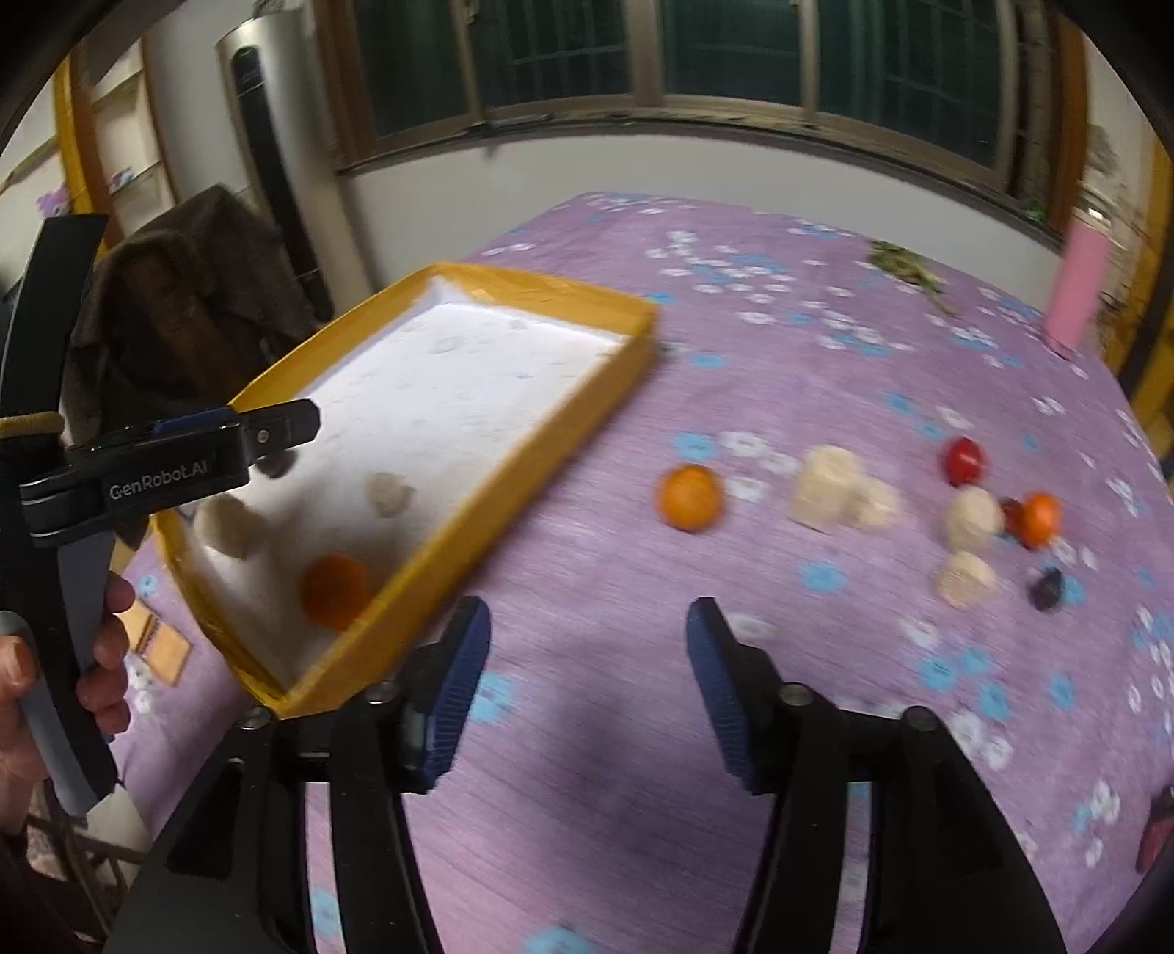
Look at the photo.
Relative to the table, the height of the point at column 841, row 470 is 30 millimetres.
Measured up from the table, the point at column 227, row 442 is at 119 millimetres.
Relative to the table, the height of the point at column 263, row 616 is 0 millimetres.
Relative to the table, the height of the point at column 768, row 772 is 97 millimetres.
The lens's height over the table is 179 millimetres.
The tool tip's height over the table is 56 millimetres.
